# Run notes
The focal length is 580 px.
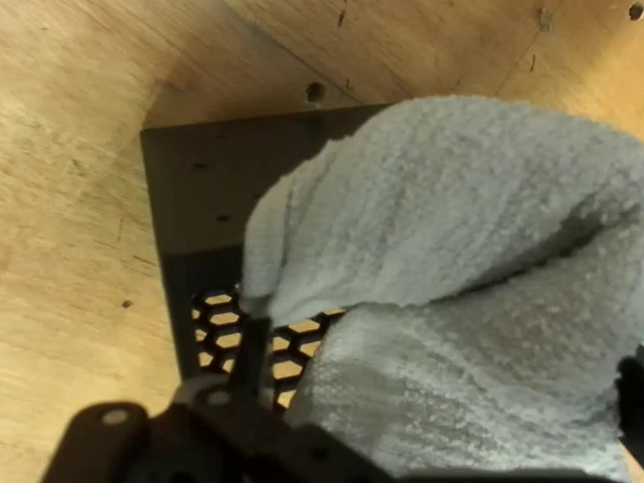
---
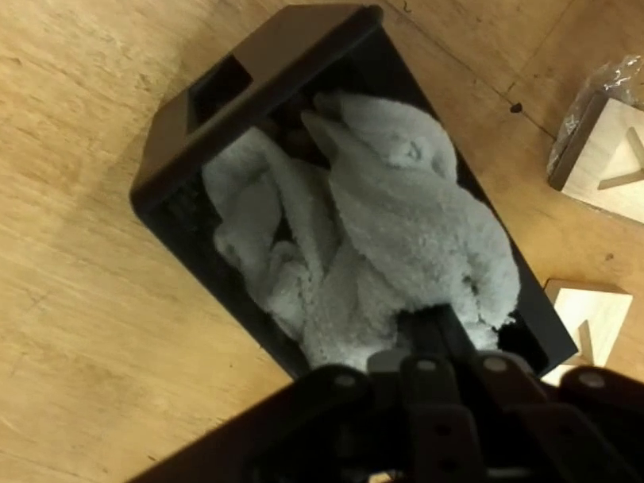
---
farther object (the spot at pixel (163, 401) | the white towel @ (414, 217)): The spot at pixel (163, 401)
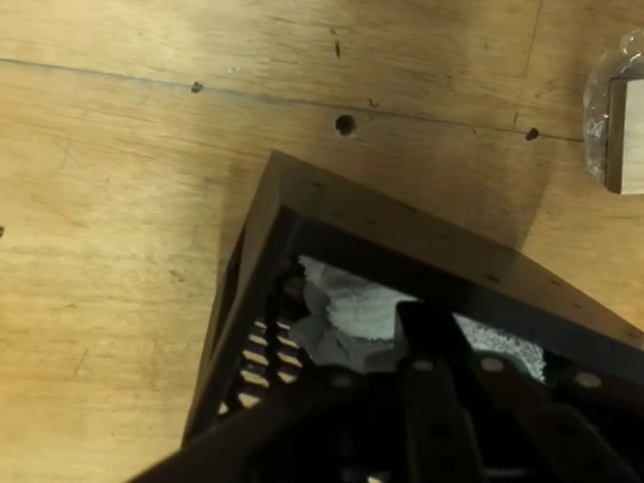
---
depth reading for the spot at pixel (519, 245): 0.30 m
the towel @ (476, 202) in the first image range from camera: 0.13 m
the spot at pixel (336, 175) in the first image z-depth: 0.13 m
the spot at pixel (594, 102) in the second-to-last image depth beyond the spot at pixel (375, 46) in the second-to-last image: 0.15 m
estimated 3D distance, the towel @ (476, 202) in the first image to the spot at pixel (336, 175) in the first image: 0.03 m
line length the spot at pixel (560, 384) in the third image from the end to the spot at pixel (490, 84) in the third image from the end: 0.20 m
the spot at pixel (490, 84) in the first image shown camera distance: 0.29 m
